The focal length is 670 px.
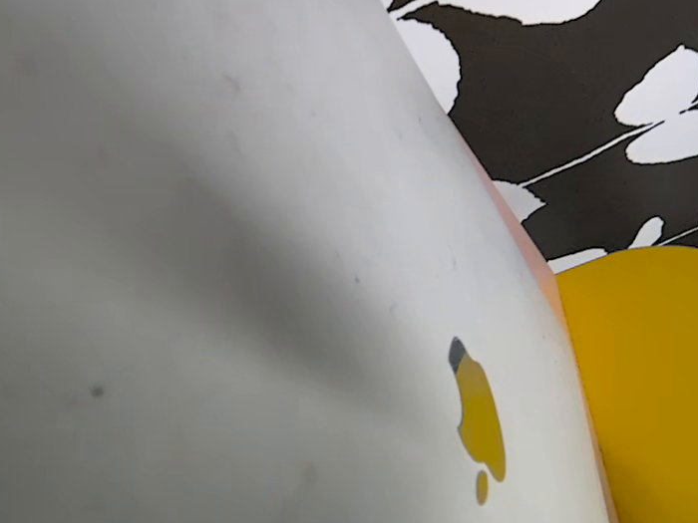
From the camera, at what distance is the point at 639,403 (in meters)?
0.37

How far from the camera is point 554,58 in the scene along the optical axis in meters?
0.43

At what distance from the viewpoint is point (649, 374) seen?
0.37 metres

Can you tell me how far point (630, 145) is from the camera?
51.9 cm

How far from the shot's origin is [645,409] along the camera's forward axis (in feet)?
1.20

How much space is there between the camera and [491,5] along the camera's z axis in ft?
1.29

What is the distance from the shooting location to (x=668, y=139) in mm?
519

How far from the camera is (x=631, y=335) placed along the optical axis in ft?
1.25
